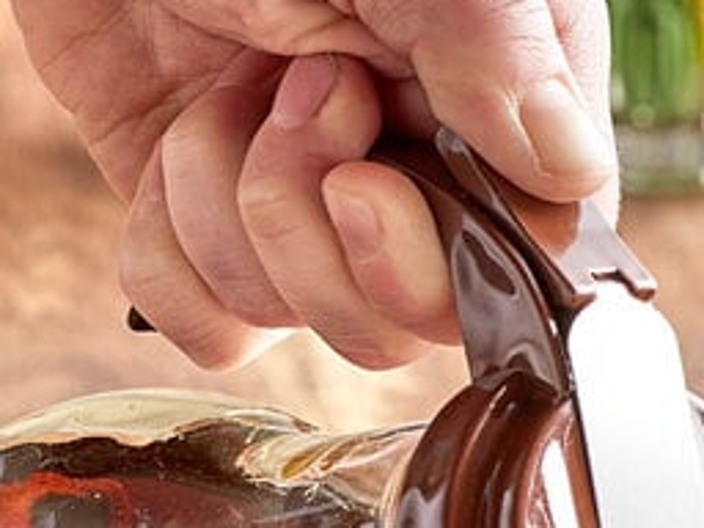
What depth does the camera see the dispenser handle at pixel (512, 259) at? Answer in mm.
690

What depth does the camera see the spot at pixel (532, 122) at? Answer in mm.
711

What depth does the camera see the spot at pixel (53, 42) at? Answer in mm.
884

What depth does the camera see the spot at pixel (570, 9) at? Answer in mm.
804

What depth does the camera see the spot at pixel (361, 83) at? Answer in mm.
775

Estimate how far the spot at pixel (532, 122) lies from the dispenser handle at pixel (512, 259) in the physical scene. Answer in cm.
3

